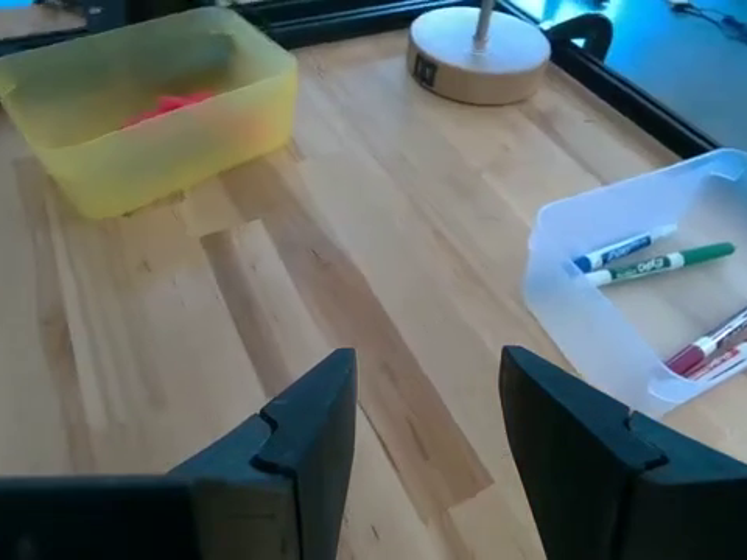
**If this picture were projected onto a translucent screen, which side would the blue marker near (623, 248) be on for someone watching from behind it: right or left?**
left

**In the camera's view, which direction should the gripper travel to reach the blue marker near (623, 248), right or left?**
right

